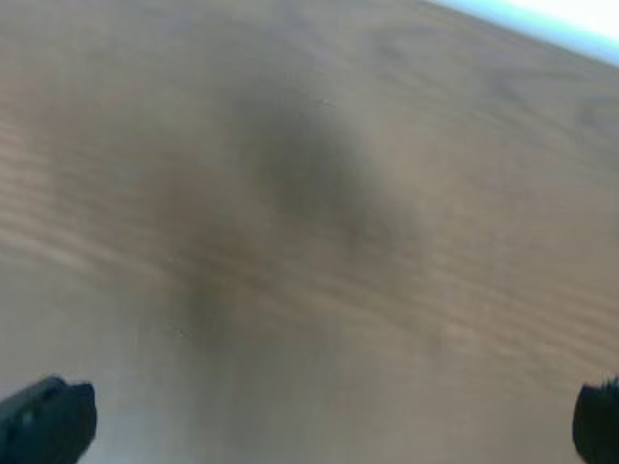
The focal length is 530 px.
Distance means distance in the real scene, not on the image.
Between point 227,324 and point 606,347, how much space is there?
0.284m

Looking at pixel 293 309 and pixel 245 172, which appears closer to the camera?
pixel 293 309

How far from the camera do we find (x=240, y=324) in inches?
13.46

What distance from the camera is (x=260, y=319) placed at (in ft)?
1.134

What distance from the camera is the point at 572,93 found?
47.6cm

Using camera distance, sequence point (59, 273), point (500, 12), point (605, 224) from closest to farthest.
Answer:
point (59, 273), point (605, 224), point (500, 12)

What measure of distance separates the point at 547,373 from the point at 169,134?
319mm

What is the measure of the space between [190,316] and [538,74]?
373 mm

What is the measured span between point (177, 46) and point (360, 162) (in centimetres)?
16.3

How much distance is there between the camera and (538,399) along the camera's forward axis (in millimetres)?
365

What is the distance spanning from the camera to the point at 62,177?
1.151ft

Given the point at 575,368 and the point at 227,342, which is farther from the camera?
the point at 575,368

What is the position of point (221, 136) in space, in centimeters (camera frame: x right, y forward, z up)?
(-6.3, 38.5, 6.9)

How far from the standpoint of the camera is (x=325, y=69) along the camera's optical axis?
42.5 centimetres

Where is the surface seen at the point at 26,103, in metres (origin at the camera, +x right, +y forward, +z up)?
(-0.189, 0.363, 0.086)

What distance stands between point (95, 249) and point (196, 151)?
3.73 inches

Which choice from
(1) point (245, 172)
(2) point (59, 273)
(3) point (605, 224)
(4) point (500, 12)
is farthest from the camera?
(4) point (500, 12)

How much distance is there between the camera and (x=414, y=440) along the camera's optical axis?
33.9 centimetres

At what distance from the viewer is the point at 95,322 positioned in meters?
0.325

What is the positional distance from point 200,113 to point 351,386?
21.8 cm

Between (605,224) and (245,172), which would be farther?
(605,224)

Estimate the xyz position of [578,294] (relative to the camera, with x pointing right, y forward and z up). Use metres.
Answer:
(0.211, 0.403, -0.049)

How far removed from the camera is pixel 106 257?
339 mm
